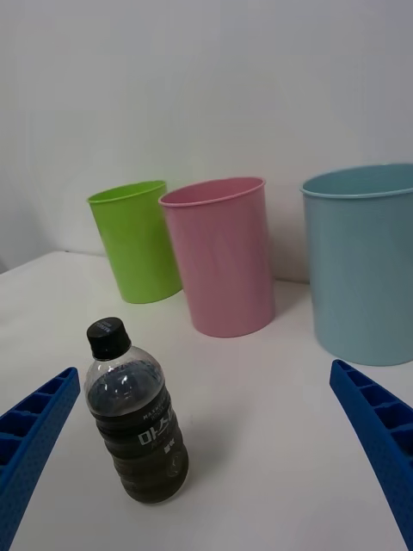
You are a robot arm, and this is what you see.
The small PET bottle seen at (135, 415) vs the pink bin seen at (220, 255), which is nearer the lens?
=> small PET bottle
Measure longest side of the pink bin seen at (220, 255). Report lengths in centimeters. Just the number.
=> 26.3
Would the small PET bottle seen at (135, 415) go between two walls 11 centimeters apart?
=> Yes
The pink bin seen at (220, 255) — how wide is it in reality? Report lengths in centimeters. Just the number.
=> 14.1
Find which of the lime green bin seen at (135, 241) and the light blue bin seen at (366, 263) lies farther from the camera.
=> lime green bin
